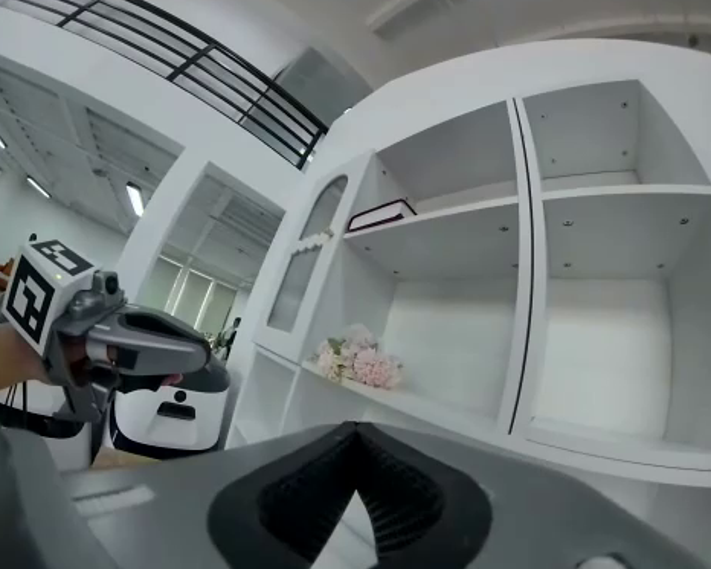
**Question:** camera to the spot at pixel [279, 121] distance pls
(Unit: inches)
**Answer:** Approx. 83 in

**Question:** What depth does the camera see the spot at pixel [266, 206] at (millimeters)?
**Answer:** Approx. 1987 mm

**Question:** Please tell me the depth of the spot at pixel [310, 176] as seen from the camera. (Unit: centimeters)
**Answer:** Approx. 195 cm

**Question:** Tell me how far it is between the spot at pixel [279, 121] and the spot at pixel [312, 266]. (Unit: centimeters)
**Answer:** Approx. 232 cm

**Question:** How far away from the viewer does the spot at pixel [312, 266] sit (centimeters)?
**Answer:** Approx. 62 cm

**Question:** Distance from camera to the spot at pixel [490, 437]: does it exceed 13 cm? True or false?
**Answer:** True

